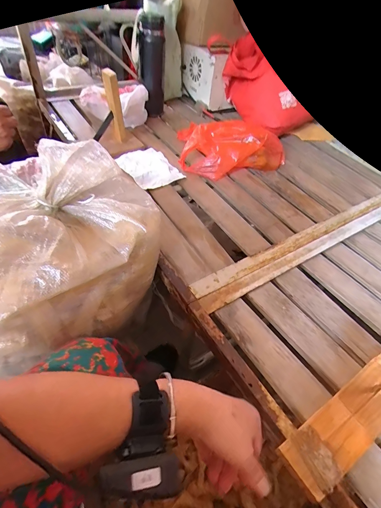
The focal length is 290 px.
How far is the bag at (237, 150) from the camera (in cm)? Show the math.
Edge pixels: (179, 159), (284, 153)
Physical span ≈ 28.0 cm
Apparent span = √((284 - 179)² + (159 - 153)²) = 105 px
Distance = focal length · physical span / apparent span = 290 · 28.0 / 105 = 77.3 cm
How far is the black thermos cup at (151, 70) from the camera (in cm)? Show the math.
Edge pixels: (151, 13), (151, 116)
Physical span ≈ 31.5 cm
Apparent span = 116 - 13 = 103 px
Distance = focal length · physical span / apparent span = 290 · 31.5 / 103 = 88.7 cm
